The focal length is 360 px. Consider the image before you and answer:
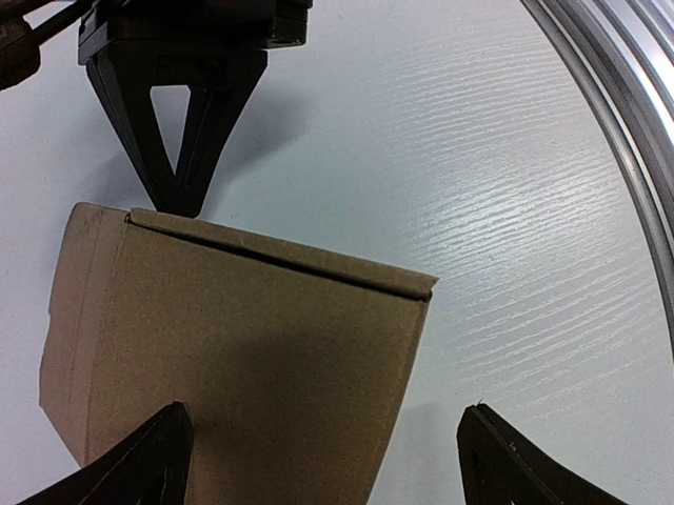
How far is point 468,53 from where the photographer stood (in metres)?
0.160

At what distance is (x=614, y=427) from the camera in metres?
0.114

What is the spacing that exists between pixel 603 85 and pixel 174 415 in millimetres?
241

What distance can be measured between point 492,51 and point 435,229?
105mm

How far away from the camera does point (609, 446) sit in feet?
0.371

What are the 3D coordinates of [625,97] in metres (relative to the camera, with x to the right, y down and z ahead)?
(0.159, -0.079, 0.134)

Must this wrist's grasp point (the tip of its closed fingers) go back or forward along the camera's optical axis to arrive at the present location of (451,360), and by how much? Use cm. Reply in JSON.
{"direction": "forward", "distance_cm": 4.5}

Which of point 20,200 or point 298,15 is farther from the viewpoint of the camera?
point 20,200

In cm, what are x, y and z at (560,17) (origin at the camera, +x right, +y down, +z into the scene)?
(13.9, -13.6, 15.2)

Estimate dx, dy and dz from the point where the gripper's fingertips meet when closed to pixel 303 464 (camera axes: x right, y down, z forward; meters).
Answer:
(-0.006, 0.006, -0.009)

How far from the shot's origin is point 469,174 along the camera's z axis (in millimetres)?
150

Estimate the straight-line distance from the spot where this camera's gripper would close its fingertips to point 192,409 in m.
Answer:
0.040

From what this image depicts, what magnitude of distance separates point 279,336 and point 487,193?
0.110m

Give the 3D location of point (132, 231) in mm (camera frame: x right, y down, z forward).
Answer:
(-65, -5, 108)

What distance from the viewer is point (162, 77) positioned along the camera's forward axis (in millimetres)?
109

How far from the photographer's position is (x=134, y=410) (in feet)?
0.323

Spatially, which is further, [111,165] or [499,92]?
[111,165]

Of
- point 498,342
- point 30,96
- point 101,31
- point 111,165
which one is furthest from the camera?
point 30,96

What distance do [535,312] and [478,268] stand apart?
32 millimetres

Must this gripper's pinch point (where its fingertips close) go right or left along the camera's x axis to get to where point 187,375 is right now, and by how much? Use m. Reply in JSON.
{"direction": "left", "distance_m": 0.041}

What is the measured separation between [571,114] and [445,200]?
85mm

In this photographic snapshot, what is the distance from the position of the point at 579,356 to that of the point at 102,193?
271 mm

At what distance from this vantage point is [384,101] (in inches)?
6.44

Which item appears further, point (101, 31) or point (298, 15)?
point (298, 15)

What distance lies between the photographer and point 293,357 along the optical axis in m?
0.090

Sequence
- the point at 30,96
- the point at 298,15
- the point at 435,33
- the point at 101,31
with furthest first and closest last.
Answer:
the point at 30,96, the point at 435,33, the point at 298,15, the point at 101,31

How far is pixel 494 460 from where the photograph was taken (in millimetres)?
74
